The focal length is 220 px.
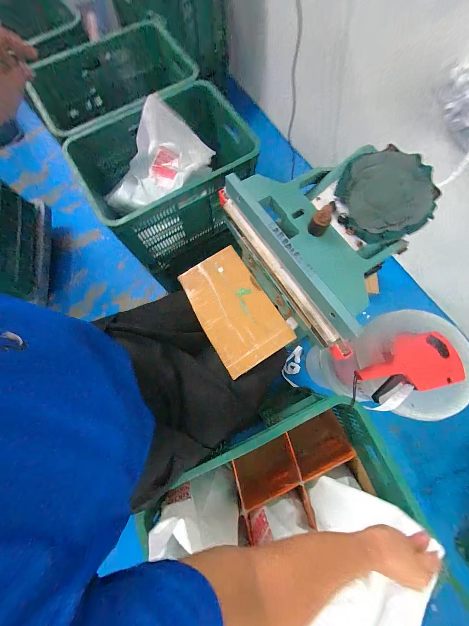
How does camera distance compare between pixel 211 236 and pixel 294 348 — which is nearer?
pixel 211 236

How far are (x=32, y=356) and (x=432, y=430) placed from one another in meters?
1.549

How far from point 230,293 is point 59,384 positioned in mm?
376

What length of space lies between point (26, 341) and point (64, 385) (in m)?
0.053

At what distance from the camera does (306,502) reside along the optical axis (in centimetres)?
54.0

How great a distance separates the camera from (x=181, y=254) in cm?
85.9

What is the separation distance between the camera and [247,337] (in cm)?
50.5

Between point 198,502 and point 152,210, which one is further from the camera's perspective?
point 152,210

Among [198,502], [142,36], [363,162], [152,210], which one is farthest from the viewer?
[142,36]

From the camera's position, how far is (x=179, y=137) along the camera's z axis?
722 mm

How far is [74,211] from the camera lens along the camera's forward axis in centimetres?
130.1

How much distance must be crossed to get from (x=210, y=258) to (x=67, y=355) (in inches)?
15.19

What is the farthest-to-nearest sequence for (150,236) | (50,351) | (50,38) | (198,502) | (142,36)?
(50,38) > (142,36) > (150,236) > (198,502) > (50,351)

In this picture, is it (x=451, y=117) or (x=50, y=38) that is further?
(x=50, y=38)

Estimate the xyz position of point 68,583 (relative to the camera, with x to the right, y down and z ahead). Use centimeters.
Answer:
(-10.1, 16.4, 13.4)

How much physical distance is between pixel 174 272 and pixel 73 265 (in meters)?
0.663

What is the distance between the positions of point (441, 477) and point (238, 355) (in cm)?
123.4

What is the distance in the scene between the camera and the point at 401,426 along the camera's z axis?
1.153m

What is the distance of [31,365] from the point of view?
0.196 meters

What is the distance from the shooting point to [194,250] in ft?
2.877

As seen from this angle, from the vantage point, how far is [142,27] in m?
0.831

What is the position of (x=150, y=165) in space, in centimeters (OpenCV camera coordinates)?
(-29.2, -51.7, 77.0)

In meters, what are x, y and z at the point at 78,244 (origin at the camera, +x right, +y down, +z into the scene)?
(-0.827, -0.366, 1.167)
